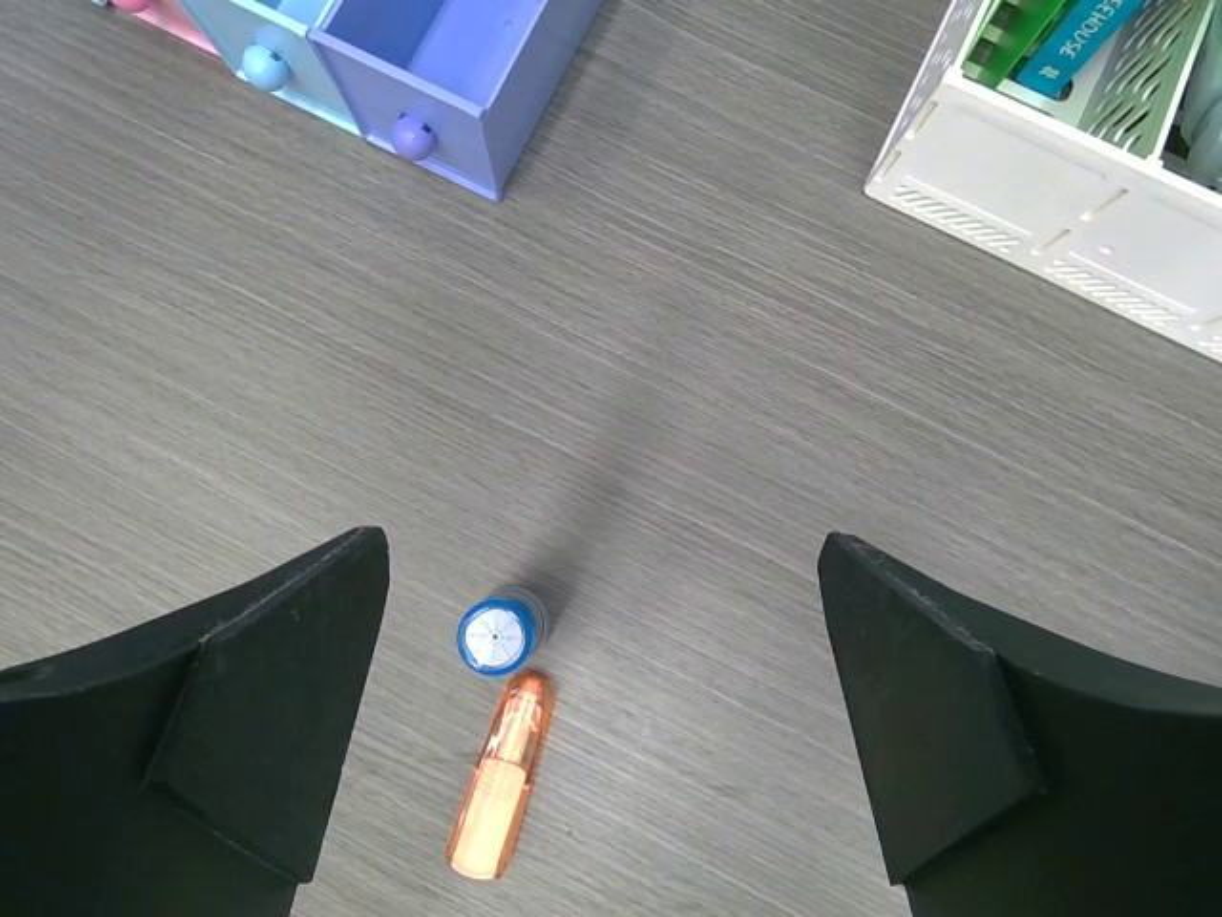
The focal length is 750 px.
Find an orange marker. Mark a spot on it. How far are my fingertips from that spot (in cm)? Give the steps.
Where the fingertips would meet: at (599, 548), depth ≈ 14.9 cm
Orange marker: at (482, 845), depth ≈ 30.9 cm
Ahead = object depth - fingertip depth = 30.9 - 14.9 = 16.0 cm
Right of the fingertips ≈ -5.2 cm
Down from the fingertips ≈ 14.3 cm
Straight-line distance = √(ahead² + right² + down²) = √(16.0² + (-5.2)² + 14.3²) = 22.1 cm
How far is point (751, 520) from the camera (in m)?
0.342
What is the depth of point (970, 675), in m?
0.087
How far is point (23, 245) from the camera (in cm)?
35.2
